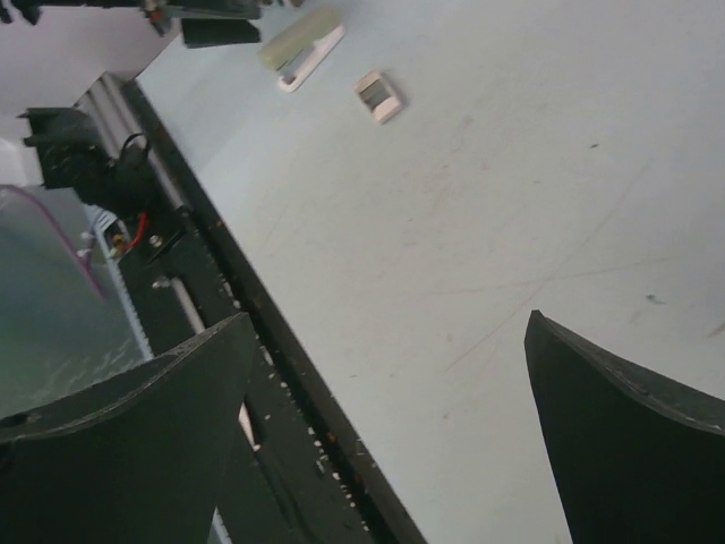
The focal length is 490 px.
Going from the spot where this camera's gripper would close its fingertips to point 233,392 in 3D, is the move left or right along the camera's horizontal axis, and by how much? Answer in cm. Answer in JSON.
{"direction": "left", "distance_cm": 4.2}

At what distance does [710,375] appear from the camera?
31.8 centimetres

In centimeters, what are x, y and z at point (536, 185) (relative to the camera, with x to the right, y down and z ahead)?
(15.3, -7.6, 42.1)

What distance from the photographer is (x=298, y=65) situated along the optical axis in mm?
614

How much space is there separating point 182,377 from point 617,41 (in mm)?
484

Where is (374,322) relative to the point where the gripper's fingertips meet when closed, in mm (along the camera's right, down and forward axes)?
(4, 29, 302)

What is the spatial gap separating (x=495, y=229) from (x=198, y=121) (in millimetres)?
448

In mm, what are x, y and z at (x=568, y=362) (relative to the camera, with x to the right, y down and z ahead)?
(48, 21, 111)

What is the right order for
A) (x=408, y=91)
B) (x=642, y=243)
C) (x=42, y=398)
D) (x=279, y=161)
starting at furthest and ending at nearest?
(x=42, y=398), (x=279, y=161), (x=408, y=91), (x=642, y=243)

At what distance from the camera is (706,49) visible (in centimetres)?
39.0

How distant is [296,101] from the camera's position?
596 millimetres

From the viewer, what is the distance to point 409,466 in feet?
1.292

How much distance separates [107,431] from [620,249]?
0.384 m

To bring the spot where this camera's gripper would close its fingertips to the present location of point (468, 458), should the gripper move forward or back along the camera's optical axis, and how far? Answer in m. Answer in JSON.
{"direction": "forward", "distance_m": 0.226}

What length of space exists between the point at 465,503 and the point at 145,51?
84.0cm

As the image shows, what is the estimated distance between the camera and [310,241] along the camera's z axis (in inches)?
20.29

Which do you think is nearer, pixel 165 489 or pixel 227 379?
pixel 165 489

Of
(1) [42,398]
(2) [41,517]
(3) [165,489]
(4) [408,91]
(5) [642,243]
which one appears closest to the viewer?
(2) [41,517]

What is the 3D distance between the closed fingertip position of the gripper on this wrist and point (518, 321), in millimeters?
270

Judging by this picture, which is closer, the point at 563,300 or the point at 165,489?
the point at 165,489

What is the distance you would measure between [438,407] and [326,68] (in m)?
0.418

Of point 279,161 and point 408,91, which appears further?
point 279,161

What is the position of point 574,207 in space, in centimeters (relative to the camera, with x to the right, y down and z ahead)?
(17.9, -5.4, 39.9)

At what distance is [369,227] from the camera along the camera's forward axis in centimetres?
48.8

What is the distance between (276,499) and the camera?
43.5 cm

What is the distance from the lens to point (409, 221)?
46.8cm
